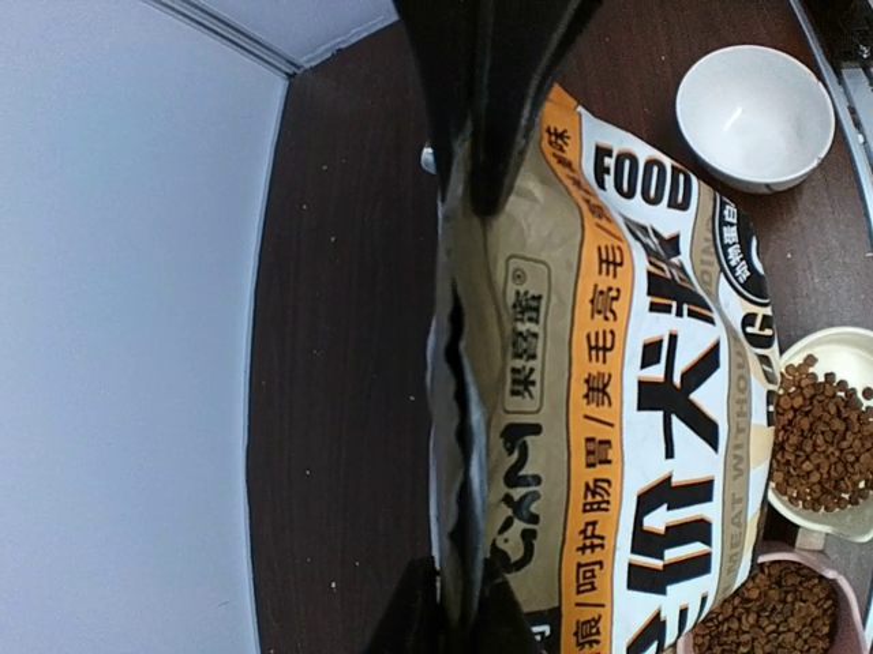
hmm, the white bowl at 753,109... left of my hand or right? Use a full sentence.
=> With the gripper as reference, the white bowl at 753,109 sits to the right.
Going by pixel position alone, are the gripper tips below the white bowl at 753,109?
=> Yes.
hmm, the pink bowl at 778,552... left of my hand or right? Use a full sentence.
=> With the gripper as reference, the pink bowl at 778,552 sits to the right.
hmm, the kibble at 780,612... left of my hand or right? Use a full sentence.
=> With the gripper as reference, the kibble at 780,612 sits to the right.
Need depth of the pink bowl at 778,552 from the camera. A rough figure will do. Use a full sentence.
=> Relative to the camera, the pink bowl at 778,552 sits at a depth of 21 cm.
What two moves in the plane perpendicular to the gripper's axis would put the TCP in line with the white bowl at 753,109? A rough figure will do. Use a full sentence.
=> The in-plane displacement from the gripper axis to the white bowl at 753,109 amounts to 24 cm right and 14 cm up.
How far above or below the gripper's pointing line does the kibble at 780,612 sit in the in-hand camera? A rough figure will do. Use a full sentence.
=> In the gripper's frame, the kibble at 780,612 sits relative to its pointing line, up or down, at 16 cm down.
